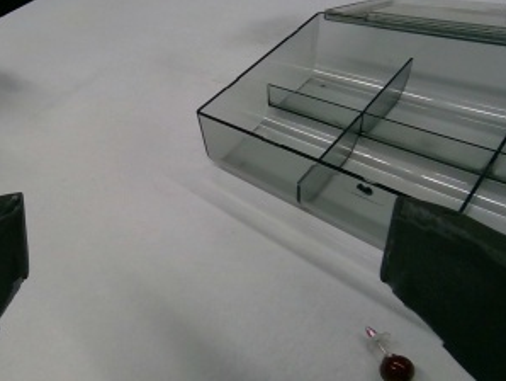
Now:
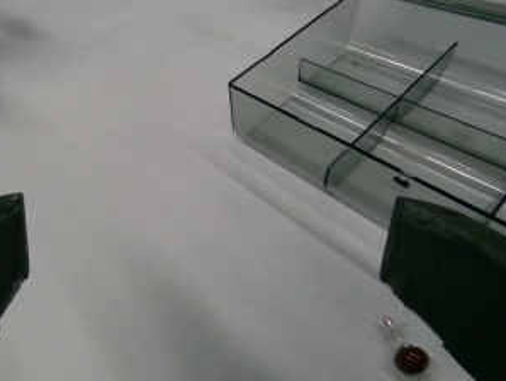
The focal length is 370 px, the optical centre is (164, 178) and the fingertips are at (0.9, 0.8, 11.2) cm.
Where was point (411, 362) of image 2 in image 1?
[397, 372]
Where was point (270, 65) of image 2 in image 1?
[237, 92]
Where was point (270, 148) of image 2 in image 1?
[246, 171]
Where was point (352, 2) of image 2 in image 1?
[311, 29]
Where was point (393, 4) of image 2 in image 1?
[350, 29]
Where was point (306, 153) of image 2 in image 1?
[280, 173]
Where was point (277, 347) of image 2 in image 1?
[262, 368]
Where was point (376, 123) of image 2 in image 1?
[341, 137]
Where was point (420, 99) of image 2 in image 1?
[386, 113]
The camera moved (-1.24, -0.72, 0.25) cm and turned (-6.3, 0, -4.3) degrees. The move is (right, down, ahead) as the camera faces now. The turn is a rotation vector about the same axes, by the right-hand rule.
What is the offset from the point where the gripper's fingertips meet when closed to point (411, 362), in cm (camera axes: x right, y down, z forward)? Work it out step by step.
In image 1: (397, 372)
Lens distortion: small
Corrected for the turn = (397, 372) rotated by (6.3, 0, 4.3) degrees = (372, 338)
Shift in x = 372 - 411 = -39 px
Pixels from centre = 372 - 164 = 208 px
Depth = (focal length × move right - pixels from centre × move ahead) / shift = (370 × (-1.24) - 208 × 0.25) / (-39) = (-458.8 - 52) / (-39) = -510.8 / (-39) = 13.1 cm
Right of the camera = (x - centre x) × depth / focal length = (411 - 164) × 13.1 / 370 = 8.7 cm
Down from the camera = (y - centre y) × depth / focal length = (362 - 178) × 13.1 / 370 = 6.5 cm
From the fingertips = (right, down, depth) - fingertips = (8.7, 6.5, 13.1) - (0.9, 0.8, 11.2) = (7.8, 5.7, 1.9) cm
Between the fingers? no
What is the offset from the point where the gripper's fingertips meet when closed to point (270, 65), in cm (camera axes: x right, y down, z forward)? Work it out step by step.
In image 1: (237, 92)
Lens distortion: small
Corrected for the turn = (237, 92) rotated by (6.3, 0, 4.3) degrees = (247, 54)
Shift in x = 247 - 270 = -23 px
Pixels from centre = 247 - 164 = 83 px
Depth = (focal length × move right - pixels from centre × move ahead) / shift = (370 × (-1.24) - 83 × 0.25) / (-23) = (-458.8 - 20.75) / (-23) = -479.55 / (-23) = 20.9 cm
Right of the camera = (x - centre x) × depth / focal length = (270 - 164) × 20.9 / 370 = 6.0 cm
Down from the camera = (y - centre y) × depth / focal length = (65 - 178) × 20.9 / 370 = -6.4 cm
From the fingertips = (right, down, depth) - fingertips = (6.0, -6.4, 20.9) - (0.9, 0.8, 11.2) = (5.1, -7.2, 9.7) cm
Between the fingers? no
